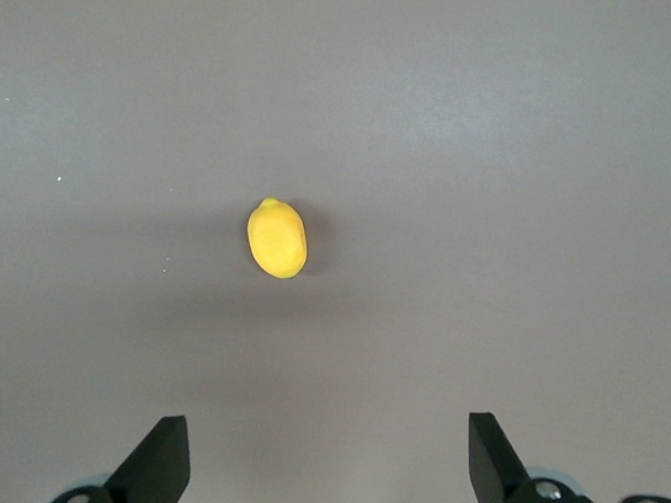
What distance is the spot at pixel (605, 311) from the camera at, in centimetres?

55.6 cm

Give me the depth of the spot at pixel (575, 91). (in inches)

20.0 in

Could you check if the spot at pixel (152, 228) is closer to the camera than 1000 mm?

Yes

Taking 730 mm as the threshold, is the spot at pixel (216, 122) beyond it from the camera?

No

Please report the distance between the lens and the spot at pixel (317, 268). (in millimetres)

570 mm

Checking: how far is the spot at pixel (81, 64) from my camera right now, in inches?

21.3 in

